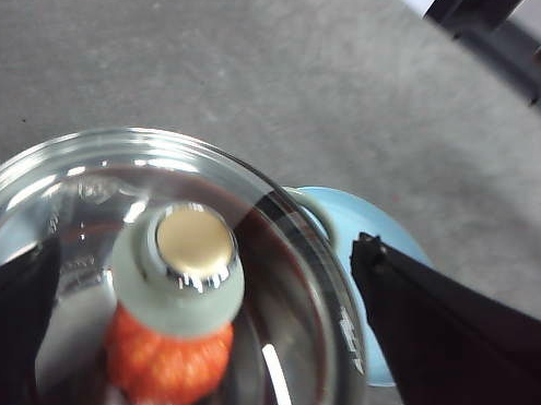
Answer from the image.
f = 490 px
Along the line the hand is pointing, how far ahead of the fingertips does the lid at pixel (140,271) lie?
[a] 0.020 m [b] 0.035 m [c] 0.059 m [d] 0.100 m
[d]

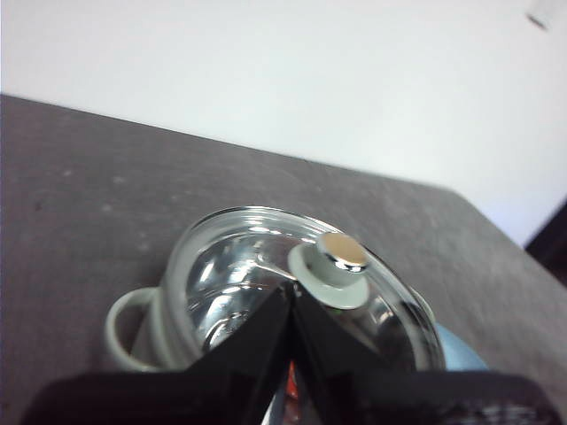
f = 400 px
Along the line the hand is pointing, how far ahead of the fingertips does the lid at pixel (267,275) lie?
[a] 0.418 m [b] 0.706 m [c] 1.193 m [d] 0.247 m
[d]

